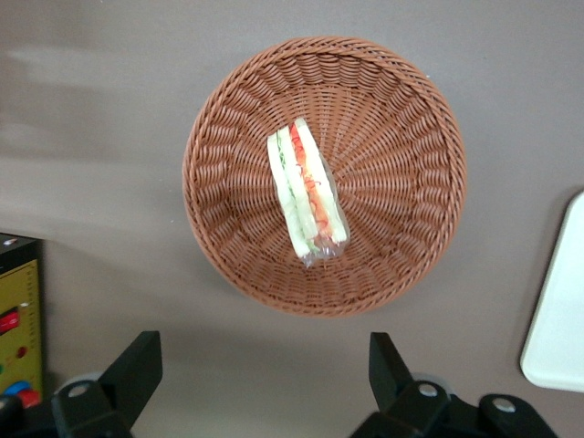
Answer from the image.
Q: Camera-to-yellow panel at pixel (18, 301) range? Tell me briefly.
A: Around 17.0in.
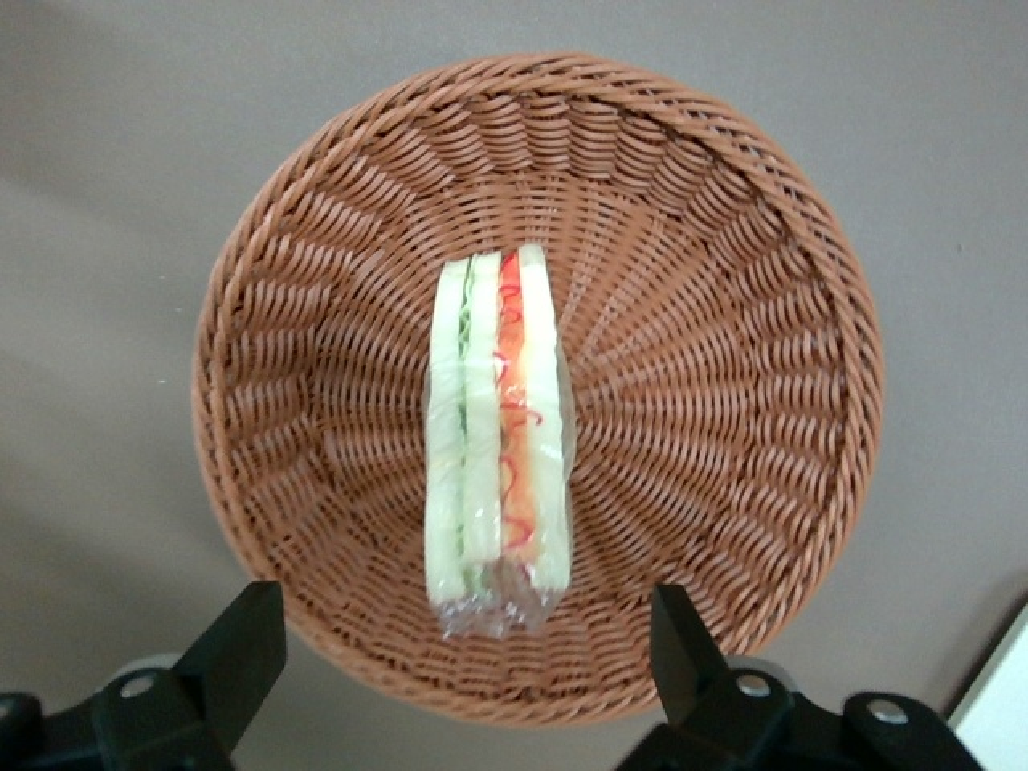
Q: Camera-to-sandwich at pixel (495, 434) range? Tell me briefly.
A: Around 8.5in.
